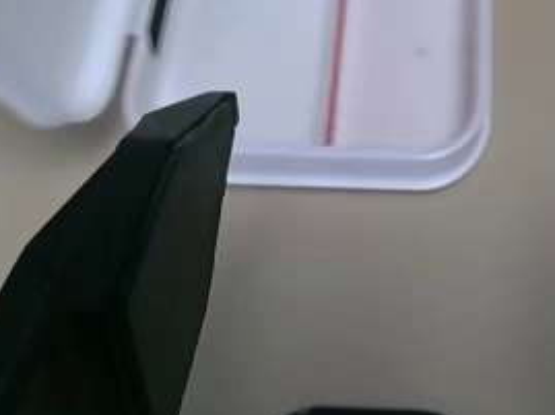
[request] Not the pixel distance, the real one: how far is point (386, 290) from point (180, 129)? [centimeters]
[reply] 8.8 centimeters
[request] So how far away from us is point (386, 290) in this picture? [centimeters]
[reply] 18.0 centimeters
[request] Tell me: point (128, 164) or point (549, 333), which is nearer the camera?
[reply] point (128, 164)
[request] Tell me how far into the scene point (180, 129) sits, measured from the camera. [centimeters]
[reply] 10.5 centimeters
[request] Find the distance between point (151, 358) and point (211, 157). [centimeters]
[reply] 3.3 centimeters
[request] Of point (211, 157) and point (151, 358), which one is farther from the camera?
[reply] point (211, 157)
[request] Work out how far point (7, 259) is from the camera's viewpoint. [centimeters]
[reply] 20.1 centimeters
